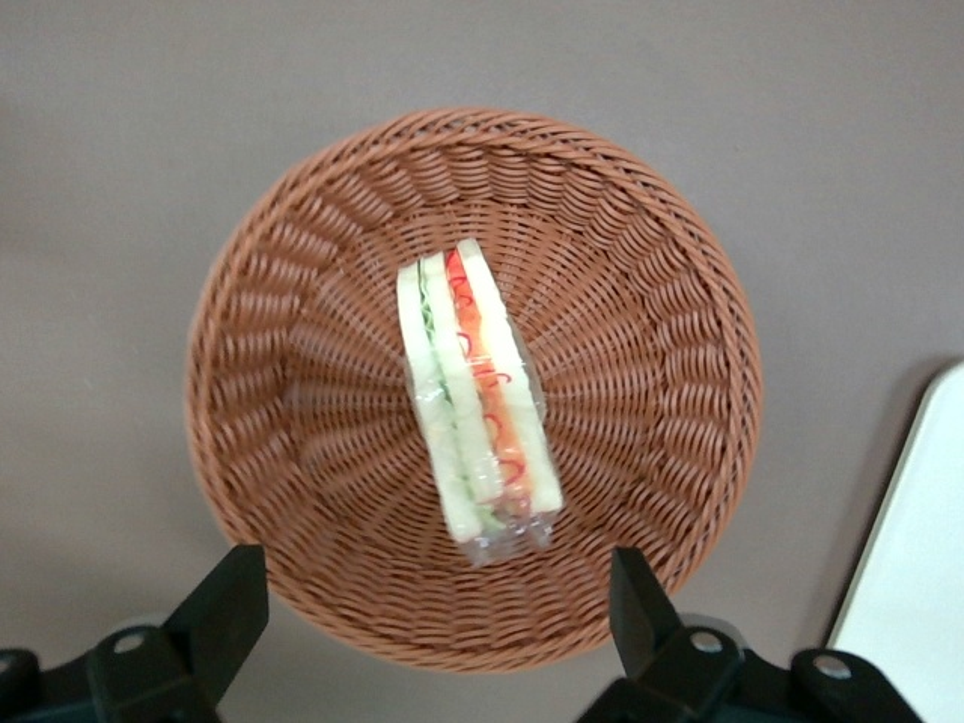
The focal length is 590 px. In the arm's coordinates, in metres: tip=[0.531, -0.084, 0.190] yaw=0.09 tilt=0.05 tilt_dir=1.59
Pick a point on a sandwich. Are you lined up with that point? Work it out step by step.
Sandwich: at (472, 396)
Where the gripper would land: (453, 483)
Offset right in the picture ≈ 0.007 m
Offset up in the picture ≈ 0.031 m
Picture right, in the arm's axes = (cos(yaw), sin(yaw)) = (cos(0.09), sin(0.09)) = (0.996, 0.090)
Picture up, in the arm's axes = (-sin(yaw), cos(yaw)) = (-0.090, 0.996)
Move = offset right × picture right + offset up × picture up = 0.007 × (0.996, 0.090) + 0.031 × (-0.090, 0.996) = (0.004, 0.032) m
Target = tip + move = (0.531, -0.084) + (0.004, 0.032) = (0.535, -0.052) m
Length of the move = √(0.004² + 0.032²) = 0.032 m
Lined up (within 0.02 m)? 0.032 ≥ 0.02, so no
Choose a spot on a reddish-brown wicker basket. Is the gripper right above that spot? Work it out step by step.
Reddish-brown wicker basket: at (286, 347)
Where the gripper would land: (453, 483)
Offset right in the picture ≈ -0.099 m
Offset up in the picture ≈ 0.045 m
Picture right, in the arm's axes = (cos(yaw), sin(yaw)) = (cos(0.09), sin(0.09)) = (0.996, 0.090)
Picture up, in the arm's axes = (-sin(yaw), cos(yaw)) = (-0.090, 0.996)
Move = offset right × picture right + offset up × picture up = -0.099 × (0.996, 0.090) + 0.045 × (-0.090, 0.996) = (-0.103, 0.036) m
Target = tip + move = (0.531, -0.084) + (-0.103, 0.036) = (0.428, -0.048) m
Length of the move = √((-0.103)² + 0.036²) = 0.109 m
Lined up (within 0.02 m)? 0.109 ≥ 0.02, so no
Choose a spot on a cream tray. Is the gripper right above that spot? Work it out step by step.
Cream tray: at (910, 558)
Where the gripper would land: (453, 483)
Offset right in the picture ≈ 0.281 m
Offset up in the picture ≈ -0.094 m
Picture right, in the arm's axes = (cos(yaw), sin(yaw)) = (cos(0.09), sin(0.09)) = (0.996, 0.090)
Picture up, in the arm's axes = (-sin(yaw), cos(yaw)) = (-0.090, 0.996)
Move = offset right × picture right + offset up × picture up = 0.281 × (0.996, 0.090) + (-0.094) × (-0.090, 0.996) = (0.288, -0.068) m
Target = tip + move = (0.531, -0.084) + (0.288, -0.068) = (0.819, -0.152) m
Length of the move = √(0.288² + (-0.068)²) = 0.296 m
Lined up (within 0.02 m)? 0.296 ≥ 0.02, so no
